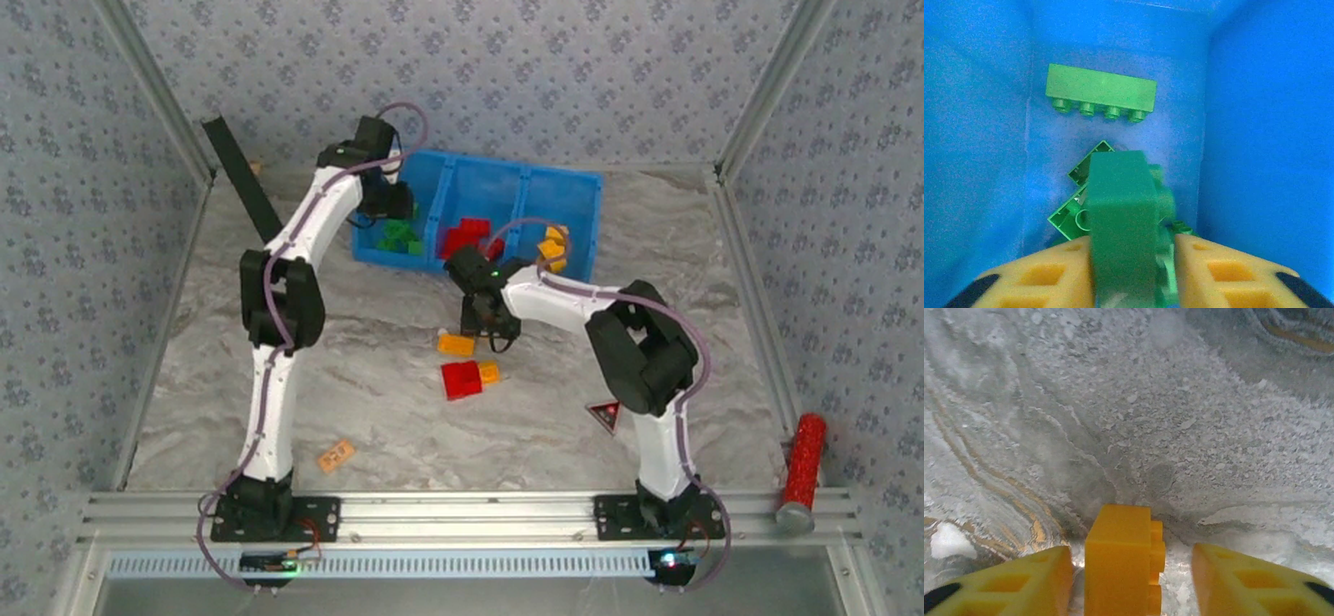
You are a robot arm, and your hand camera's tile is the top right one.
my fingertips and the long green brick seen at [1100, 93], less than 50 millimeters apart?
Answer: Nope.
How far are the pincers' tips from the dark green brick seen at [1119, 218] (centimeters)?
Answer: The dark green brick seen at [1119, 218] sits 3.3 centimeters from the gripper's fingertips.
